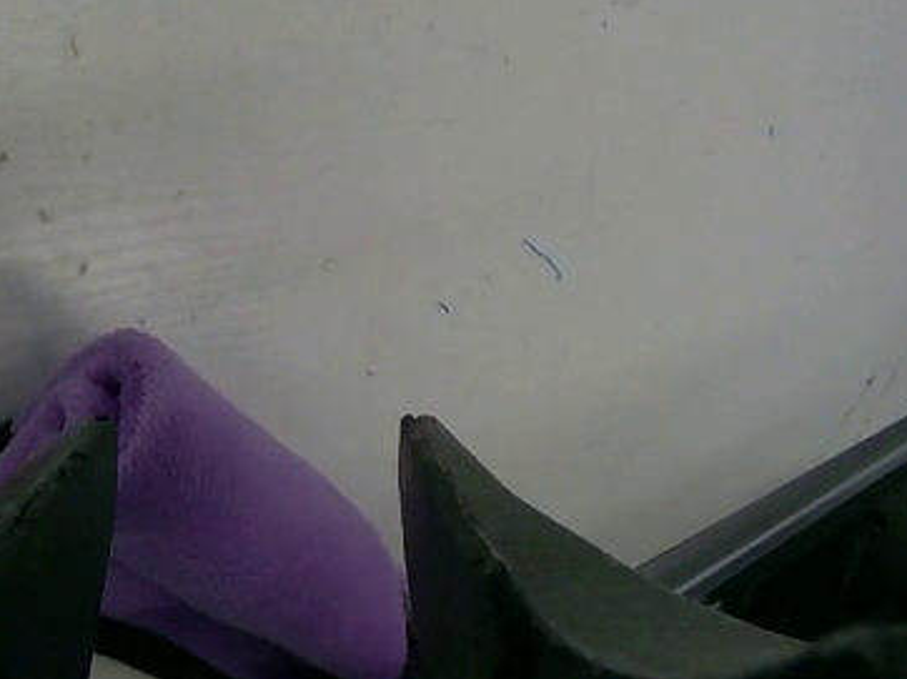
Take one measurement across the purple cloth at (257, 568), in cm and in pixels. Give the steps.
Actual size ≈ 11.1 cm
Edges: (31, 404), (406, 676)
Size in pixels = √((406 - 31)² + (676 - 404)²) = 463 px
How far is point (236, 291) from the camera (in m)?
0.251
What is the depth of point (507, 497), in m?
0.107
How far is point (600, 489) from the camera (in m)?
0.358
